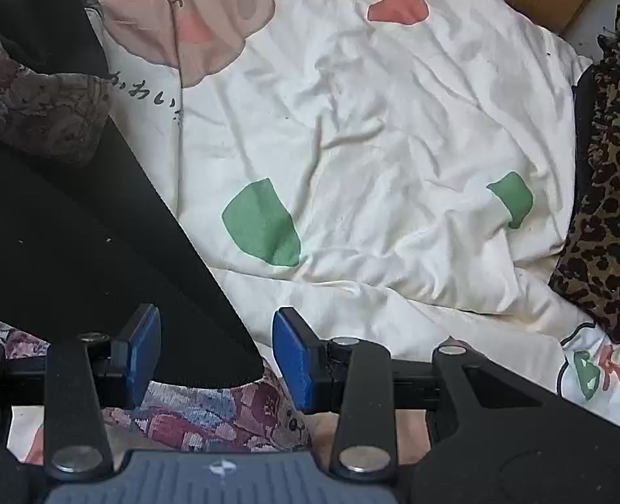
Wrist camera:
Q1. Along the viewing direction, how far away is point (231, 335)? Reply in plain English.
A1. In camera coordinates, point (231, 335) has a depth of 12.2 in.

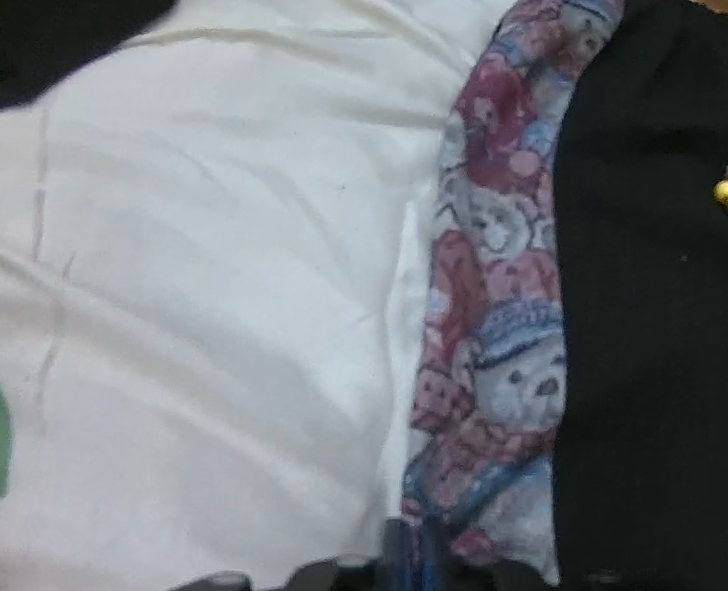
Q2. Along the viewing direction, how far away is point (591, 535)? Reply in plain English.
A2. In camera coordinates, point (591, 535) has a depth of 6.1 in.

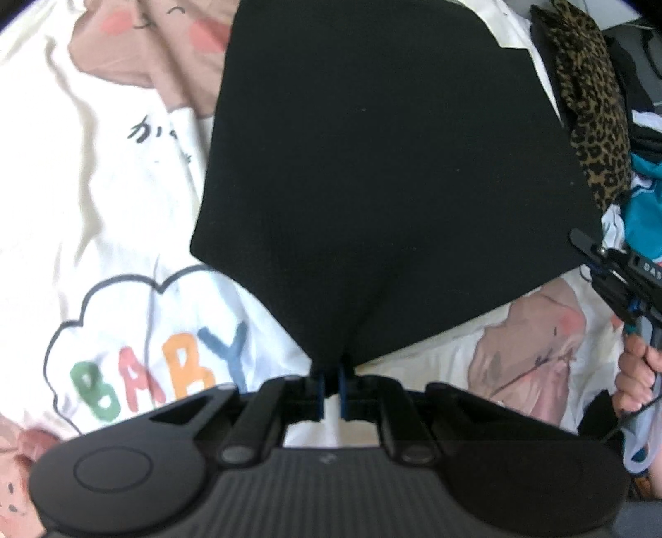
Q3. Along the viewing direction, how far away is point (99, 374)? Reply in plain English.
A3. In camera coordinates, point (99, 374) has a depth of 5.6 in.

